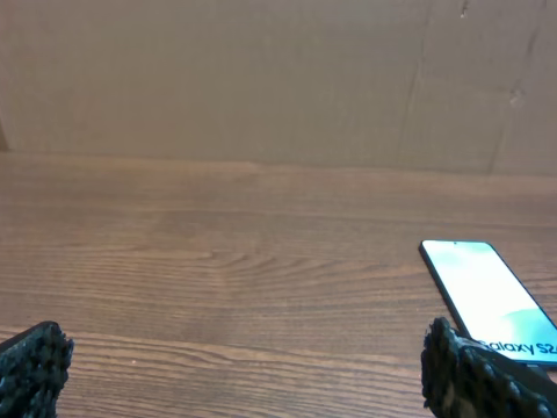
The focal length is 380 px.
[INFO] the phone L/R: Right.
